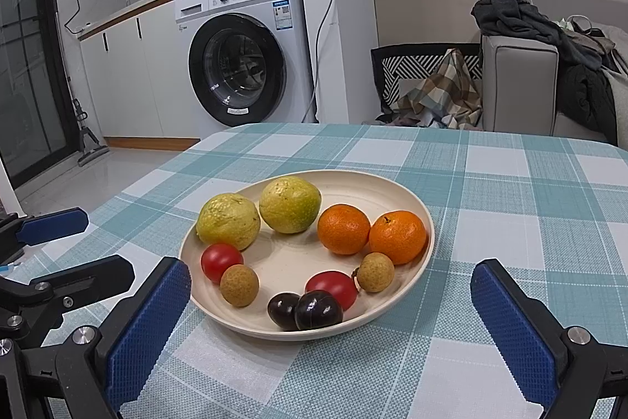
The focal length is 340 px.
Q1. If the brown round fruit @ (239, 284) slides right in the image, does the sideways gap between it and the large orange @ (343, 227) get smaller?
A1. yes

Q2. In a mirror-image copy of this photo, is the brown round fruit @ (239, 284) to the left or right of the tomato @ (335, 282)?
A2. right

